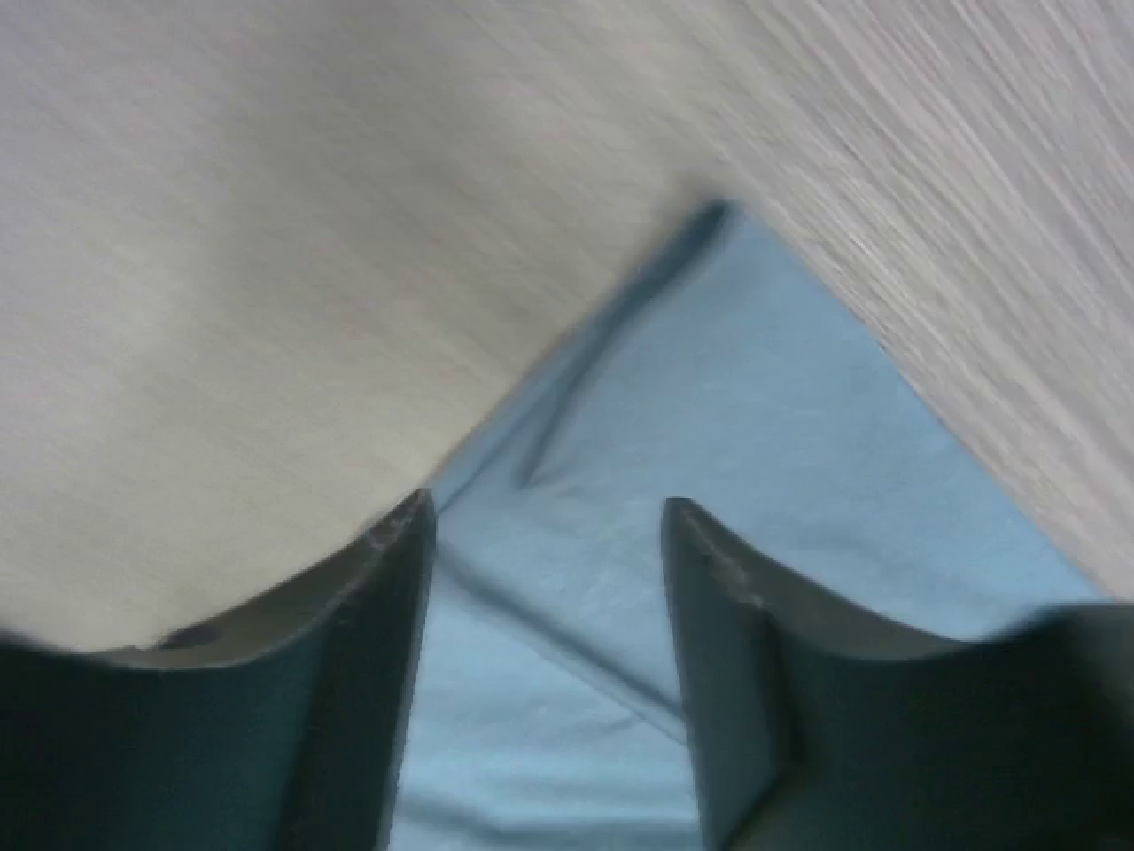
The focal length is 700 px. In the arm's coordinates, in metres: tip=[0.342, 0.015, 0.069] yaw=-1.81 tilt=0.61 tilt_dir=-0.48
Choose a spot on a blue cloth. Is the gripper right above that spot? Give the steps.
Blue cloth: pixel (722, 385)
Where the gripper would land: (521, 436)
Offset right in the picture: about 0.062 m
Offset up in the picture: about 0.013 m
Picture right, in the arm's axes = (cos(yaw), sin(yaw)) = (cos(-1.81), sin(-1.81)) = (-0.237, -0.972)
Picture up, in the arm's axes = (-sin(yaw), cos(yaw)) = (0.972, -0.237)
Move = offset right * picture right + offset up * picture up = 0.062 * (-0.237, -0.972) + 0.013 * (0.972, -0.237) = (-0.002, -0.063) m
Goal = tip + move = (0.342, 0.015) + (-0.002, -0.063) = (0.340, -0.048) m
Length of the move = sqrt((-0.002)^2 + (-0.063)^2) = 0.063 m
Lined up (within 0.02 m)? 0.063 >= 0.02, so no
